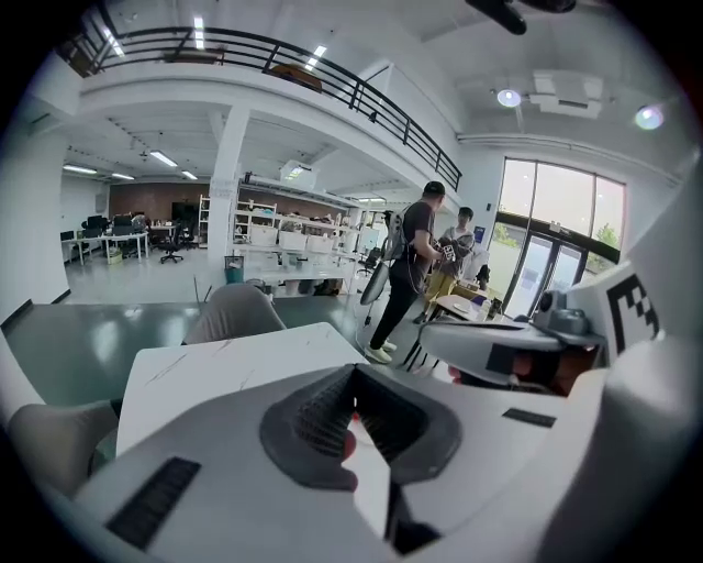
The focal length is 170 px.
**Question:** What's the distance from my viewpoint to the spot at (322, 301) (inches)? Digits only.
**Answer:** 99.5

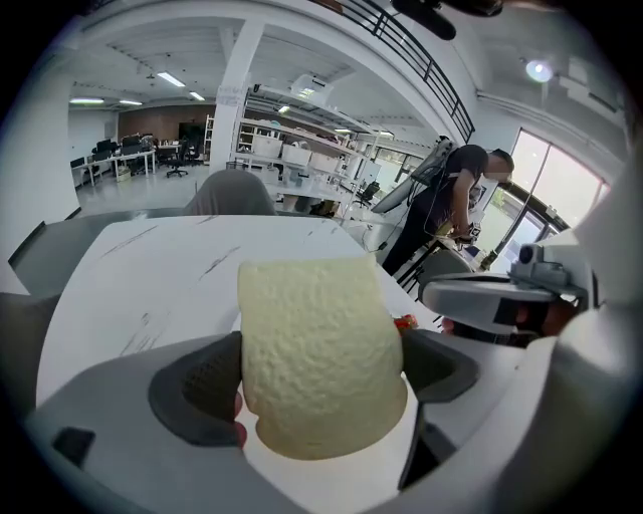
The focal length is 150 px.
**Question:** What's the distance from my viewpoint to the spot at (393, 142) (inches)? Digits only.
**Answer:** 169.0

